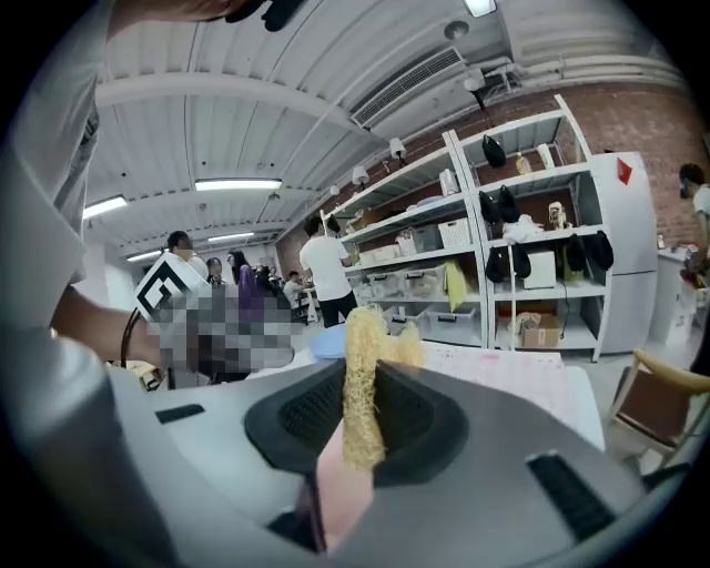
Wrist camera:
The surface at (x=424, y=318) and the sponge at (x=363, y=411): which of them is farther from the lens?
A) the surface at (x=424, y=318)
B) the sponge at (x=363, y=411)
A
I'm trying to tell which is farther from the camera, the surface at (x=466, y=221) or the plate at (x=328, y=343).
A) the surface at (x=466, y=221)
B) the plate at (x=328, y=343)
A
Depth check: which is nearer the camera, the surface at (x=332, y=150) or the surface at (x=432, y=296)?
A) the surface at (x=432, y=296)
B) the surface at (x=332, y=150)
A
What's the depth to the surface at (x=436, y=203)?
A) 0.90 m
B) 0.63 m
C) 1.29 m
C
